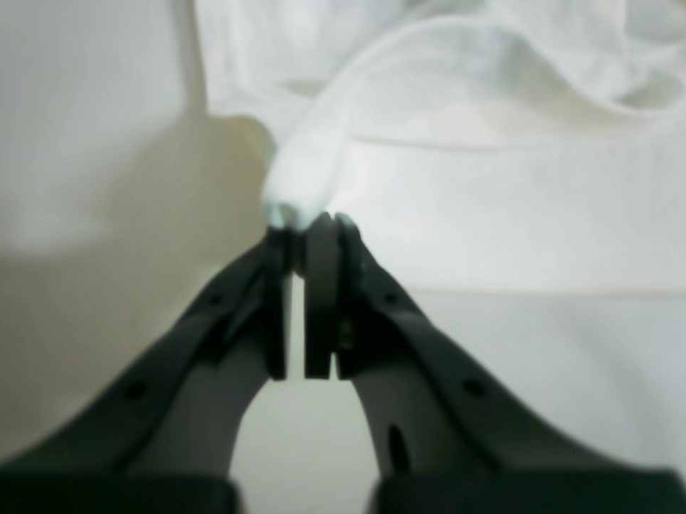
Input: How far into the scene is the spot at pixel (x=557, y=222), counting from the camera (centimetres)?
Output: 15.1 centimetres
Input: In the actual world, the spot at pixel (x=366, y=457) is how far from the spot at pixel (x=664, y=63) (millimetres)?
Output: 190 millimetres
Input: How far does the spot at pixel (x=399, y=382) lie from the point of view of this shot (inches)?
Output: 3.0 inches
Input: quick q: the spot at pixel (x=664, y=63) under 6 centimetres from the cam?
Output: no
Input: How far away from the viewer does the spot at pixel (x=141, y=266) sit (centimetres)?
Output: 20.0 centimetres
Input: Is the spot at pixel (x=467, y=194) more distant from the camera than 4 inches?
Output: yes
